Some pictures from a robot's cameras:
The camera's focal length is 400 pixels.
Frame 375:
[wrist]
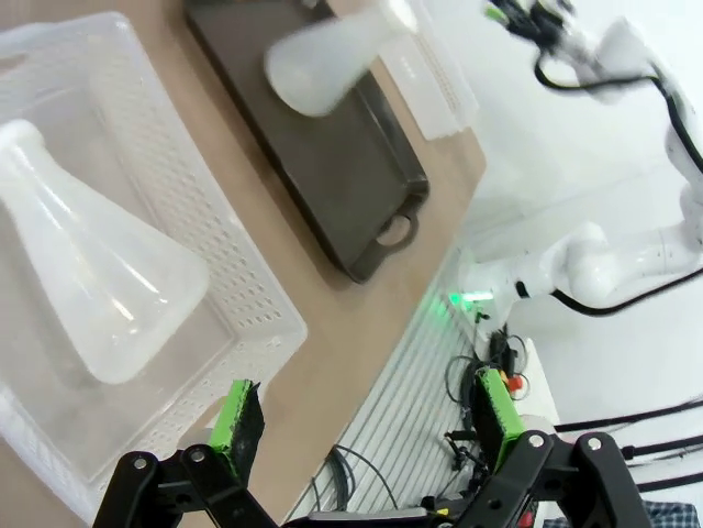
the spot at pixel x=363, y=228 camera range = 0.51m
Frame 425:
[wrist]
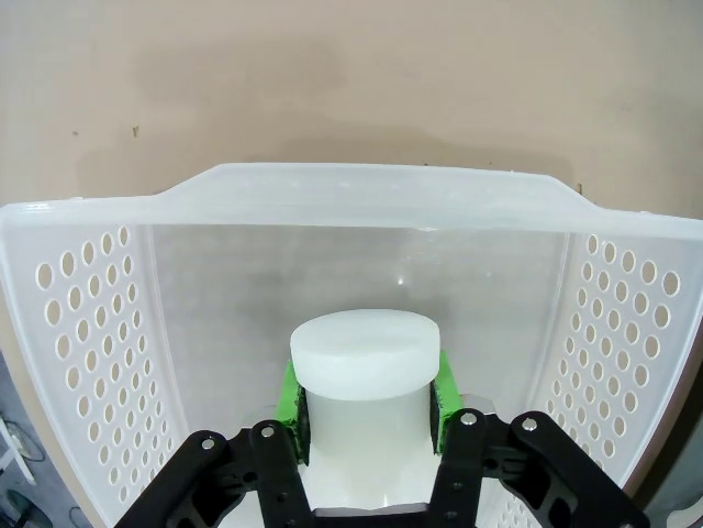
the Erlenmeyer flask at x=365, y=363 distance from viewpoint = 0.12m
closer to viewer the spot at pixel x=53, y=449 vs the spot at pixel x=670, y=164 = the spot at pixel x=670, y=164
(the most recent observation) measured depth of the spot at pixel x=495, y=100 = 0.14m
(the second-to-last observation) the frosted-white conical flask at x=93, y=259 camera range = 0.19m
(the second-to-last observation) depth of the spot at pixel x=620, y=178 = 1.36m
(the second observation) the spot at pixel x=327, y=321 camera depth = 0.14m
